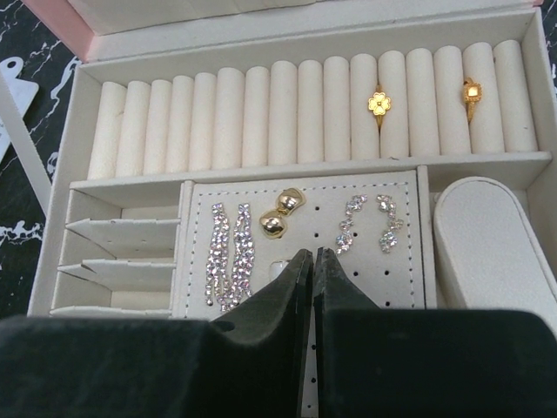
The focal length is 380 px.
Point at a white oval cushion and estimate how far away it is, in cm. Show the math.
Position in the image: (493, 276)
Edges: (444, 297), (542, 253)
Span in the image = sqrt((542 - 444)^2 + (297 - 253)^2) = 107 px
Real span: about 3.7 cm
Depth = focal length * real span / span in the image = 380 * 3.7 / 107 = 13.1 cm
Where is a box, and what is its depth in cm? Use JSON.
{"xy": [345, 28], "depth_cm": 17.6}
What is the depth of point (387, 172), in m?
0.16
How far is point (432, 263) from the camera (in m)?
0.14
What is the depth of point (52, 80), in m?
0.31
